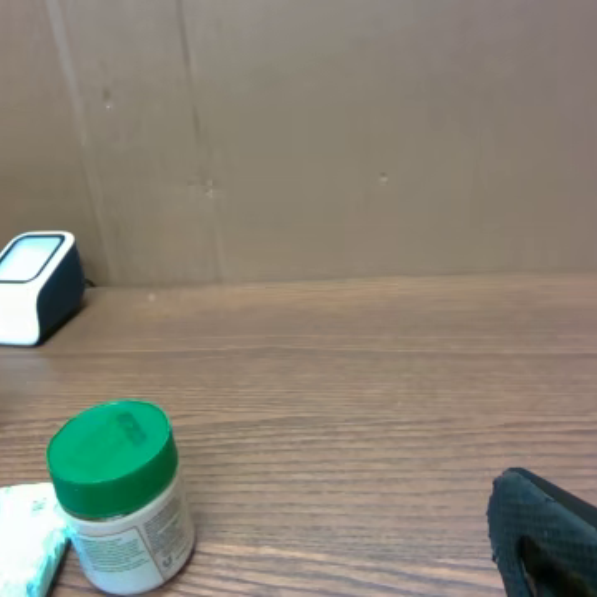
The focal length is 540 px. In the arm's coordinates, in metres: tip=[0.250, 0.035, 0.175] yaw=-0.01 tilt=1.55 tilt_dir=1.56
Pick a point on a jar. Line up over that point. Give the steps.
Jar: at (111, 448)
Spot straight below the gripper: below the picture
Offset right in the picture: about -0.078 m
Offset up in the picture: about 0.145 m
Picture right, in the arm's axes = (cos(yaw), sin(yaw)) = (cos(-0.01), sin(-0.01)) = (1.000, -0.010)
Picture up, in the arm's axes = (-sin(yaw), cos(yaw)) = (0.010, 1.000)
Move = offset right * picture right + offset up * picture up = -0.078 * (1.000, -0.010) + 0.145 * (0.010, 1.000) = (-0.077, 0.146) m
Goal = tip + move = (0.250, 0.035) + (-0.077, 0.146) = (0.173, 0.181) m
Length of the move = sqrt((-0.077)^2 + 0.146^2) = 0.165 m
Already lined up (within 0.02 m)? 0.165 >= 0.02, so no
